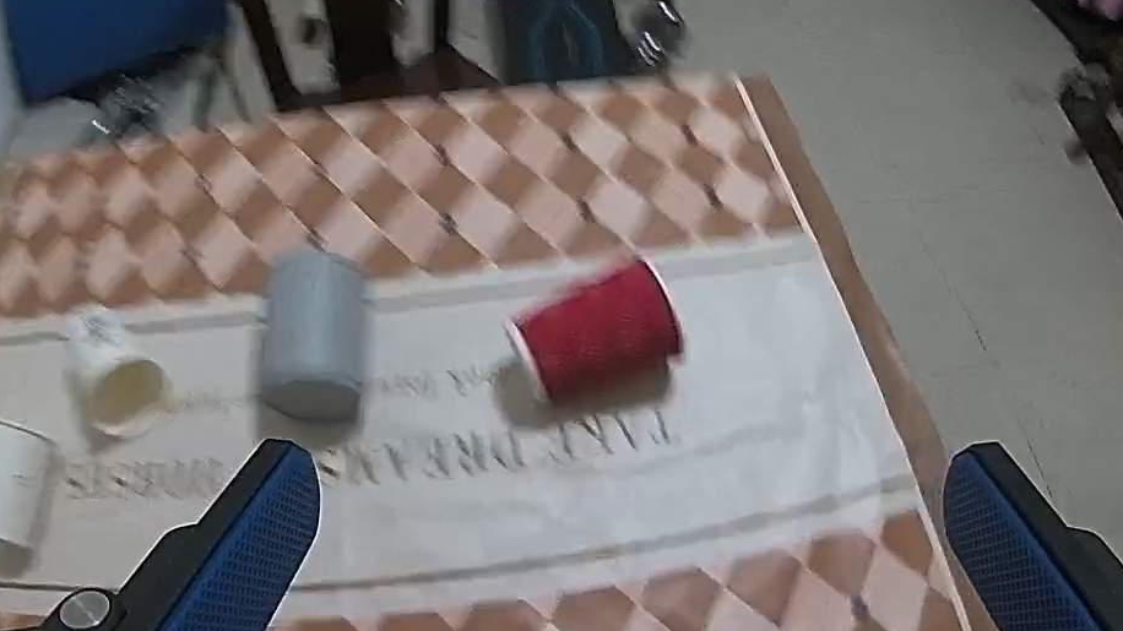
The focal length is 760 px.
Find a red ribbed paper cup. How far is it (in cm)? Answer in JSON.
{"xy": [611, 331], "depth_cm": 51.9}
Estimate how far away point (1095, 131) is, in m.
1.963
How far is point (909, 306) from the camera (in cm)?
155.3
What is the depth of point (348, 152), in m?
0.690
